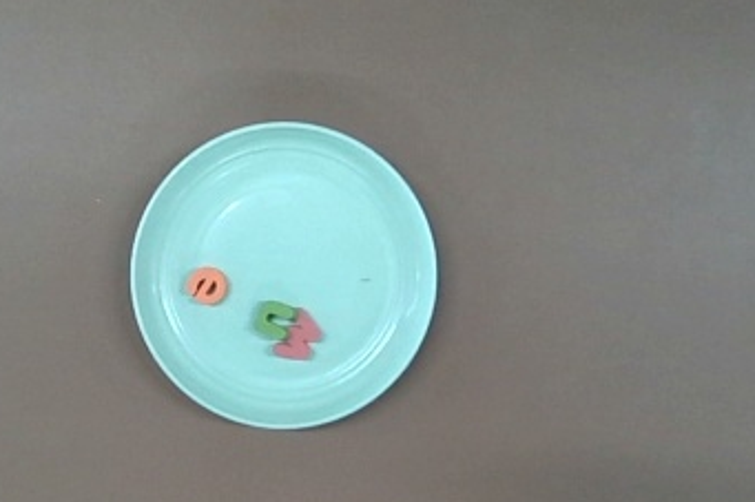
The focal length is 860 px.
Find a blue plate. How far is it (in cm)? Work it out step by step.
Position in the image: (315, 228)
Endpoints: (131, 276), (435, 276)
Apparent size = 435 - 131 = 304 px
True size ≈ 19.7 cm
Depth = focal length · true size / apparent size = 860 · 19.7 / 304 = 55.7 cm
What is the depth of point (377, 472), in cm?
59.8
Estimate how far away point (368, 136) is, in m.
0.57
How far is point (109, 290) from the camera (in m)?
0.59
